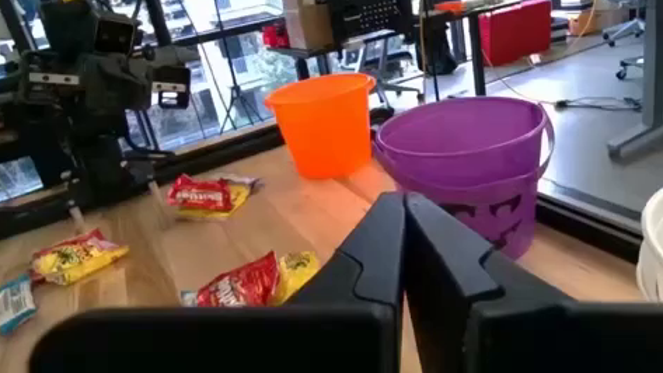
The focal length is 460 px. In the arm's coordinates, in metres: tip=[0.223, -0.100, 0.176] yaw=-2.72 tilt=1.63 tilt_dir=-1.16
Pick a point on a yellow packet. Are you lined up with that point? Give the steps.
Yellow packet: pixel (296, 265)
Spot straight below the gripper: below the image
Error right in the image ≈ -0.100 m
Error up in the image ≈ 0.253 m
Image right, in the arm's axes = (cos(yaw), sin(yaw)) = (cos(-2.72), sin(-2.72)) = (-0.912, -0.409)
Image up, in the arm's axes = (-sin(yaw), cos(yaw)) = (0.409, -0.912)
Move = error right × image right + error up × image up = -0.100 × (-0.912, -0.409) + 0.253 × (0.409, -0.912) = (0.195, -0.190) m
Target = tip + move = (0.223, -0.100) + (0.195, -0.190) = (0.418, -0.290) m
Length of the move = √(0.195² + (-0.190)²) = 0.272 m
Lined up (within 0.02 m)? 0.272 ≥ 0.02, so no
